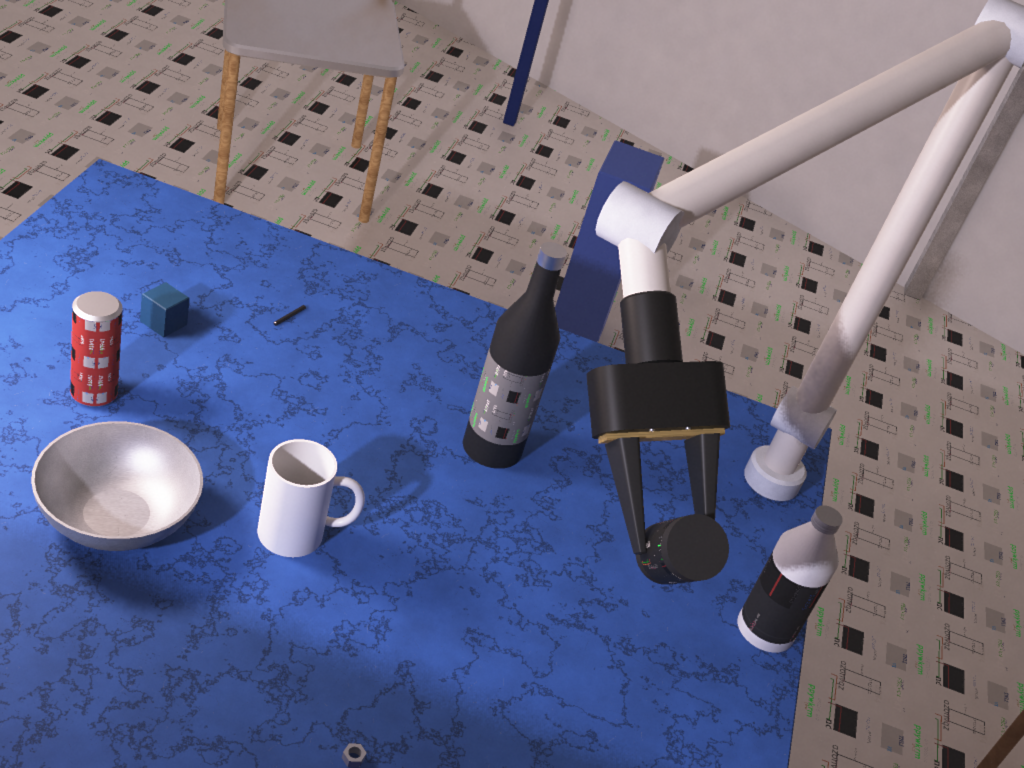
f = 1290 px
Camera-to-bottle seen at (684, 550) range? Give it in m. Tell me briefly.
Estimated at 1.08 m.
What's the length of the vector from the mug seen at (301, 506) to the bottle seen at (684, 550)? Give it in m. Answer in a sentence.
I'd say 0.45 m.
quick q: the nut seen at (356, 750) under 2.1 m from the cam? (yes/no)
Yes.
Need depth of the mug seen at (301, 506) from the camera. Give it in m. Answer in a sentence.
The depth is 1.34 m.
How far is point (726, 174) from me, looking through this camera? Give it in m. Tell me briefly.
1.20 m.
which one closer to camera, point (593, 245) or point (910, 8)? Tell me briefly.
Going with point (593, 245).
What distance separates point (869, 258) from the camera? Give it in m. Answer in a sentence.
That's 1.48 m.
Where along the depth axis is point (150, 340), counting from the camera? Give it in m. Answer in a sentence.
I'd estimate 1.60 m.
